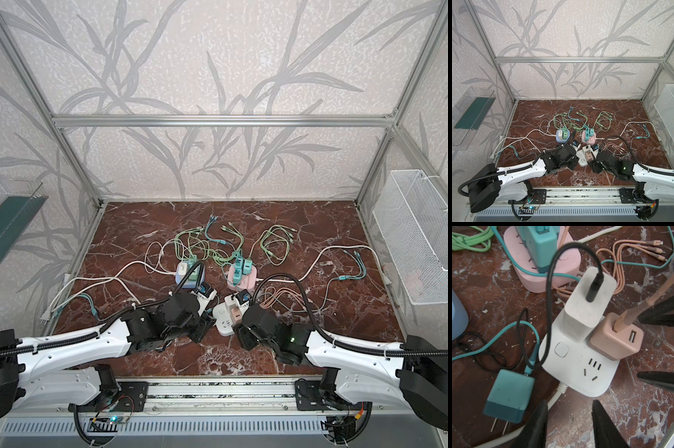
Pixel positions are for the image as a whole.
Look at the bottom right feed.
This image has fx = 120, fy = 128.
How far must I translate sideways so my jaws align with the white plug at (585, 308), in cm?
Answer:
Right 1.4 centimetres
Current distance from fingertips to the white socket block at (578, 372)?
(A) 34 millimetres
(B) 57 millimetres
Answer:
B
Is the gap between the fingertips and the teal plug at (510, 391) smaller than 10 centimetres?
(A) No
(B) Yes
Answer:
B
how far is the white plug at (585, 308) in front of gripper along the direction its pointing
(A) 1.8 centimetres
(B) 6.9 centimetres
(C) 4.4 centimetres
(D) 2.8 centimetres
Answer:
C
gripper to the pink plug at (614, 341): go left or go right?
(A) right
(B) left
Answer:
A
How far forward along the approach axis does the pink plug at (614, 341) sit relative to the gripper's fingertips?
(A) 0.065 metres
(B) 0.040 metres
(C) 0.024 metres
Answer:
B
